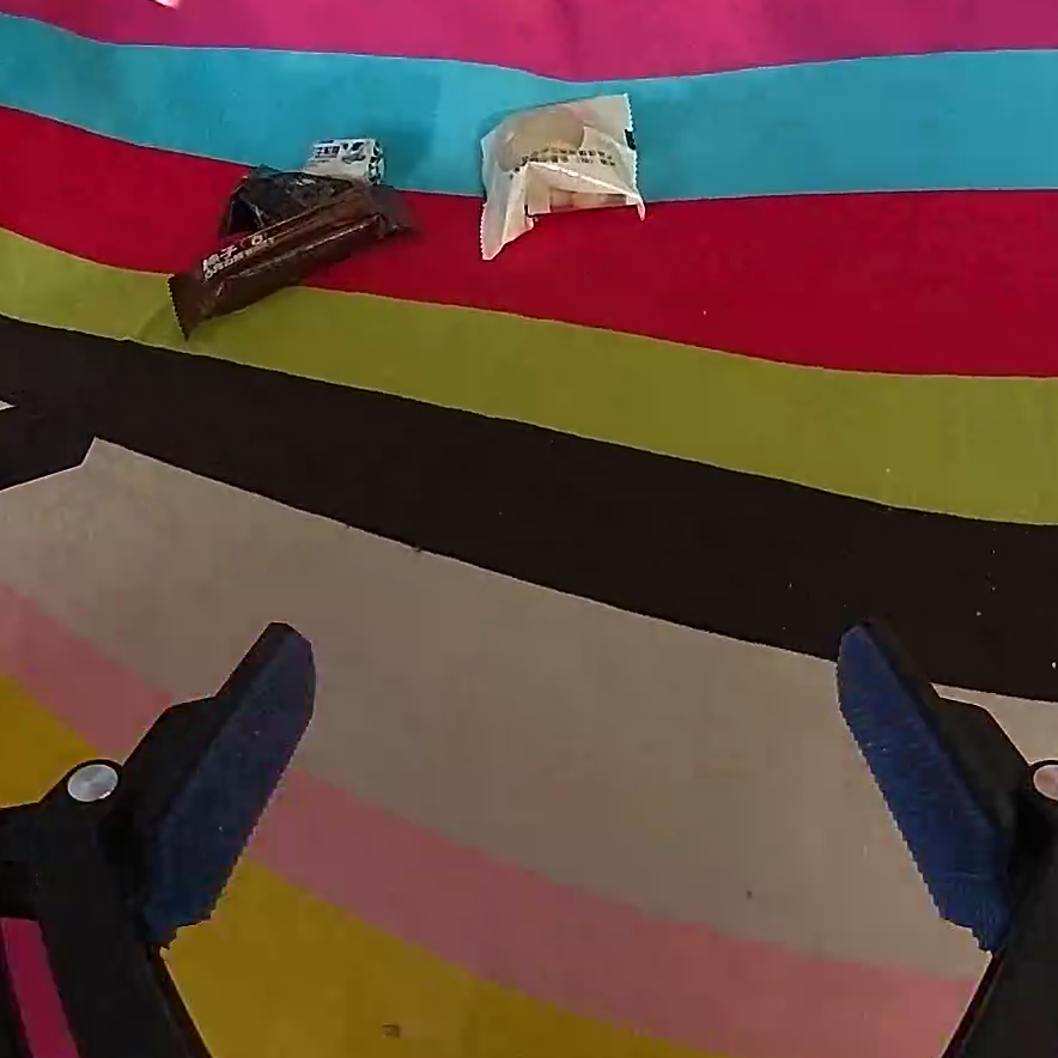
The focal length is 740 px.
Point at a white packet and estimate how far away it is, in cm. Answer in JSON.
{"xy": [558, 156], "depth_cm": 24.5}
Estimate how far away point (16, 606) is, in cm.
16.9
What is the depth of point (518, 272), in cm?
24.5
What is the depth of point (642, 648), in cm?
15.1
